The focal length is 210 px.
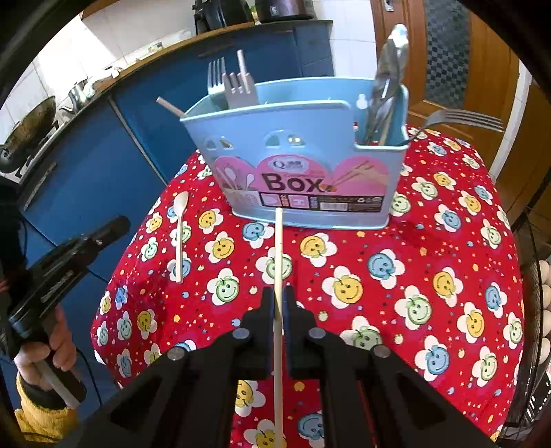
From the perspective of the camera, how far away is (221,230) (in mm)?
259

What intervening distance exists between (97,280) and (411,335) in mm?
782

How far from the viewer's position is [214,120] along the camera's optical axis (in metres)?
0.142

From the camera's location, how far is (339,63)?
0.962m

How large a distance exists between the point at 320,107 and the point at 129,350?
319mm

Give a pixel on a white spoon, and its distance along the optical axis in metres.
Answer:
[182, 207], 0.302 metres

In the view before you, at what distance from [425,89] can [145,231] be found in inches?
56.54

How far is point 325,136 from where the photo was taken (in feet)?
0.436

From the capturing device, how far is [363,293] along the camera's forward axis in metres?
0.181

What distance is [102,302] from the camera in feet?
0.799

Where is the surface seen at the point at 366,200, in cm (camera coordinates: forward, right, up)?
(18.0, 8.4, 3.6)

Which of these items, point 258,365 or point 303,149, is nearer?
point 258,365

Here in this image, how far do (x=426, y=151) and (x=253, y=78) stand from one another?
710 millimetres

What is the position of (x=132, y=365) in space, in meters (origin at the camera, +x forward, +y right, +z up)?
(0.180, -0.176, -0.154)

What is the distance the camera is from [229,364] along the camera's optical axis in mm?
62

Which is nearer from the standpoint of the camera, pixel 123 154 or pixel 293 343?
pixel 293 343

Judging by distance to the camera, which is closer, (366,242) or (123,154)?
(366,242)

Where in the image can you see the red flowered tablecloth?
(413, 241)

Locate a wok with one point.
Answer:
[31, 128]

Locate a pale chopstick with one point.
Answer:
[278, 248]

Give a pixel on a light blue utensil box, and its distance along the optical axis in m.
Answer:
[303, 172], 0.163 m

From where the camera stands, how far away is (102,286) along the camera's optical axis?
0.512 metres
